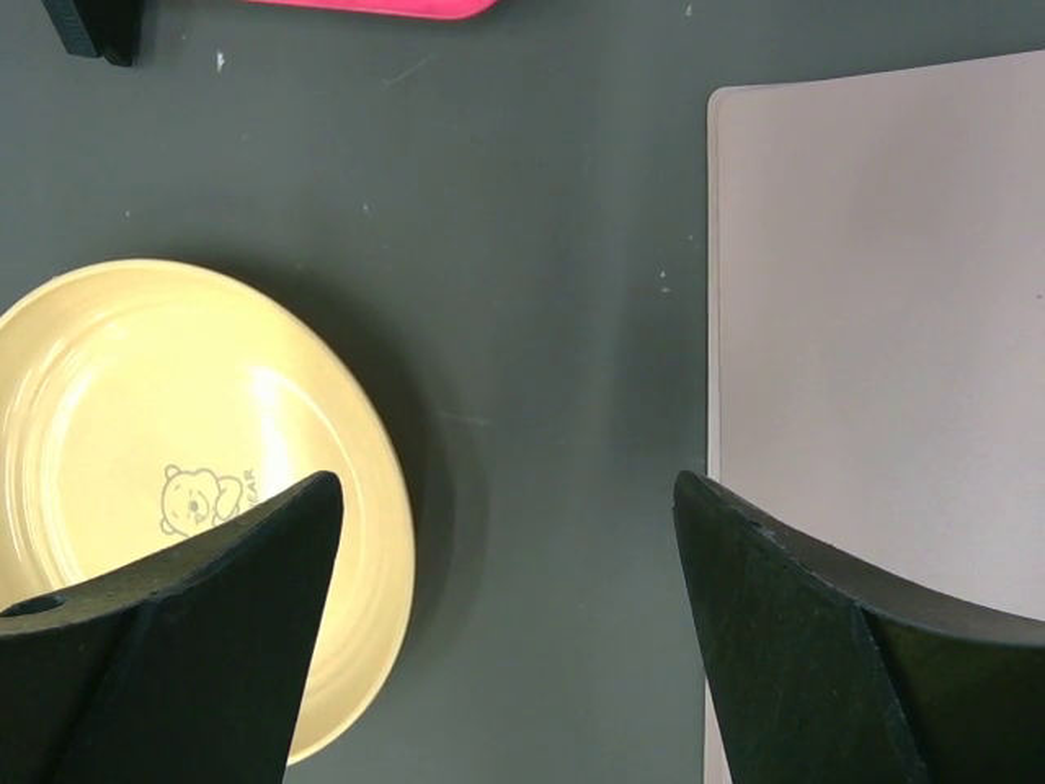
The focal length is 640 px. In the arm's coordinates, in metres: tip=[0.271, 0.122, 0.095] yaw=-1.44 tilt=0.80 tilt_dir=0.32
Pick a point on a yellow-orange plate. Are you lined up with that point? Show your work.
Yellow-orange plate: pixel (168, 399)
Spot straight below the gripper: (554, 433)
Offset right in the image ≈ -0.147 m
Offset up in the image ≈ 0.009 m
Image right, in the arm's axes = (cos(yaw), sin(yaw)) = (cos(-1.44), sin(-1.44)) = (0.130, -0.991)
Image up, in the arm's axes = (-sin(yaw), cos(yaw)) = (0.991, 0.130)
Move = offset right × image right + offset up × image up = -0.147 × (0.130, -0.991) + 0.009 × (0.991, 0.130) = (-0.010, 0.147) m
New position = tip + move = (0.271, 0.122) + (-0.010, 0.147) = (0.261, 0.269) m
Length of the move = √((-0.010)² + 0.147²) = 0.147 m
Lined up (within 0.02 m)? 0.147 ≥ 0.02, so no
